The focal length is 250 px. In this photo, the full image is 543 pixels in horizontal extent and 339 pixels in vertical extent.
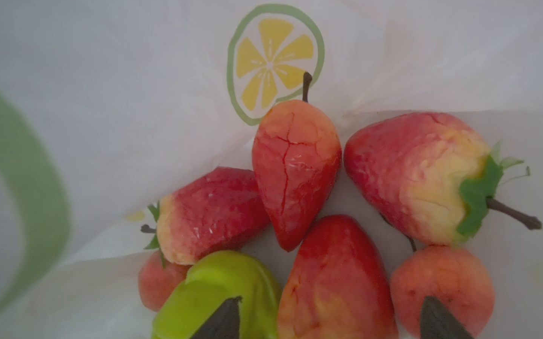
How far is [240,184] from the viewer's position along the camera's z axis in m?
0.14

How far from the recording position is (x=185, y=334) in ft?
0.37

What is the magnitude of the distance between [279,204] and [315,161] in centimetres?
2.3

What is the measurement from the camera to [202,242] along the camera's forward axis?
13.8 centimetres

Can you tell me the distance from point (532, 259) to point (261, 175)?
0.13 meters

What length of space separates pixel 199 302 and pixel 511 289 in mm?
138

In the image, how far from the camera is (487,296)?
0.08 m

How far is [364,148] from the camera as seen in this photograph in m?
0.11

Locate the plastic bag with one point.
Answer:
(113, 51)

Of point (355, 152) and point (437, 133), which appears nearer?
point (437, 133)

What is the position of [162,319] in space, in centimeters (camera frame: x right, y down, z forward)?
(-4.6, 6.1, 12.0)

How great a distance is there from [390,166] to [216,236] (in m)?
0.09

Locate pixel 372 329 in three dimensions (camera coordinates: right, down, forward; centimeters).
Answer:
(3.8, 5.5, 8.9)

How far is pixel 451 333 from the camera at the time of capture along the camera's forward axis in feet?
0.21

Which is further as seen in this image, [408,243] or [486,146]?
[408,243]

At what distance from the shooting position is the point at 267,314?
12.1 cm

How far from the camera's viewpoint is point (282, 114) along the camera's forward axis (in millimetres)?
116
